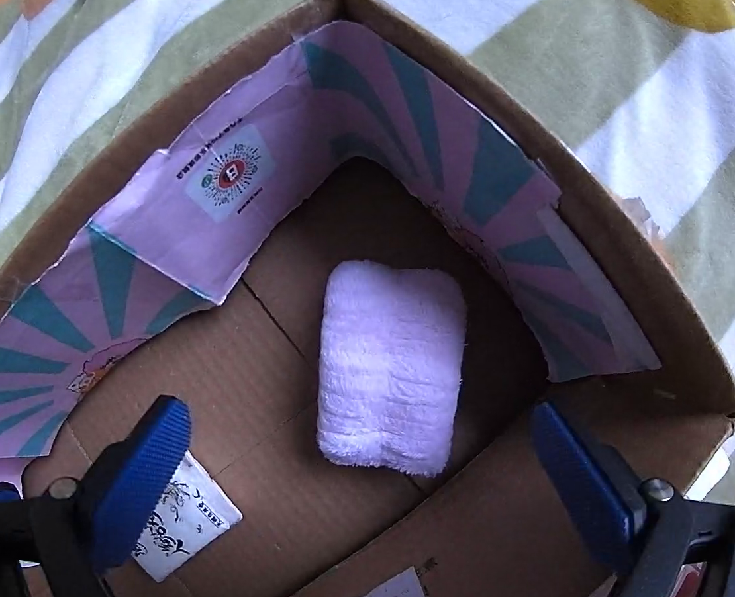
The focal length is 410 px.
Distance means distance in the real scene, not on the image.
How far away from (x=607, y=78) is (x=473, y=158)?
13.3 cm

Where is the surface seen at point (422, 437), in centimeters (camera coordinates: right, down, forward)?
(1.9, 4.9, 13.6)

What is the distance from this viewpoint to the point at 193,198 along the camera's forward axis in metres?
0.116

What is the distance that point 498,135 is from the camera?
3.55 inches

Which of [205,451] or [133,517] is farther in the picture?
[205,451]

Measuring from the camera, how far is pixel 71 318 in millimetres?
118

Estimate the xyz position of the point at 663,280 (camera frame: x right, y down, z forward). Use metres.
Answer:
(0.071, -0.004, 0.079)

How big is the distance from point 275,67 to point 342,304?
8.2cm

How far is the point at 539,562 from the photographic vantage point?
8.5 cm

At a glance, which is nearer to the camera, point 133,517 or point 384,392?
point 133,517

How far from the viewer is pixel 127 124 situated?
0.621 feet

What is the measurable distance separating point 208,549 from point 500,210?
0.202 meters

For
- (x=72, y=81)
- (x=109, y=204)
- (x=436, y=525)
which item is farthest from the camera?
(x=72, y=81)

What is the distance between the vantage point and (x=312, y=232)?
0.177 meters

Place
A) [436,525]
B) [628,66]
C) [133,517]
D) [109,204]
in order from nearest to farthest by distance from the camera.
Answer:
[133,517]
[109,204]
[436,525]
[628,66]

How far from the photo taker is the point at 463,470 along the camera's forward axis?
0.497 feet

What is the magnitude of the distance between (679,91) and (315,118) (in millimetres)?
202

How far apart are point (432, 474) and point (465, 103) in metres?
0.126

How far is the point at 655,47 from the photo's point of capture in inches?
6.07

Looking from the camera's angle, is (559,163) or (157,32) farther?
(157,32)

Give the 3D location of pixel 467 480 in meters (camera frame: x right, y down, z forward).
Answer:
(0.039, 0.071, 0.144)

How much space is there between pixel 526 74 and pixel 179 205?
0.170 m

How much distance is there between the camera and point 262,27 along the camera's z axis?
3.48 inches
